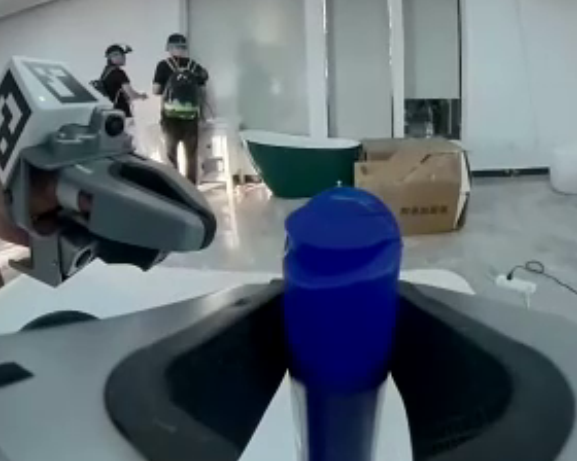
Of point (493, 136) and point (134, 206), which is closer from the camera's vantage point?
point (134, 206)

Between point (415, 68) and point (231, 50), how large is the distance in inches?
89.85

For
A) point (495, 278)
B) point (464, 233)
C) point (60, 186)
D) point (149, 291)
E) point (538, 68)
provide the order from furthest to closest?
point (538, 68)
point (464, 233)
point (495, 278)
point (149, 291)
point (60, 186)

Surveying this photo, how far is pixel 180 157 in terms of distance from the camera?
10.358 ft

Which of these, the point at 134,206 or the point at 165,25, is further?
the point at 165,25

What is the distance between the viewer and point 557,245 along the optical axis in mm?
1810

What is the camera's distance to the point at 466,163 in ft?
6.736

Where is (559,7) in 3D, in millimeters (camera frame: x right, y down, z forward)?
(3216, -2439, 2175)

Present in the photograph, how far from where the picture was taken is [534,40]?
2.459m

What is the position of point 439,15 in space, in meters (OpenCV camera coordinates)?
(1.736, -2.416, 2.721)

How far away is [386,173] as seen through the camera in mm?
2276

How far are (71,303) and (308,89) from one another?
3.128m

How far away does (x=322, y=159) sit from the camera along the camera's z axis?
117.91 inches

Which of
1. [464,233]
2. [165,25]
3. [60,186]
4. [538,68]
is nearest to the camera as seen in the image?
[60,186]

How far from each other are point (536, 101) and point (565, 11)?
1.241 m

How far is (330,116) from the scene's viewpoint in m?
3.510

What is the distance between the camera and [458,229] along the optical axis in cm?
230.6

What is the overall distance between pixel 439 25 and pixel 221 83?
2.807m

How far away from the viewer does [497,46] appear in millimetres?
2626

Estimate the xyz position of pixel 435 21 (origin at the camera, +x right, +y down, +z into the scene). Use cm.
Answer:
(168.8, -234.8, 276.6)

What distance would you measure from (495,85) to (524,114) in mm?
531

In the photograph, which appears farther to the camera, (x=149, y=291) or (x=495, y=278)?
(x=495, y=278)

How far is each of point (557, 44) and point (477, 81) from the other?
3.914 ft
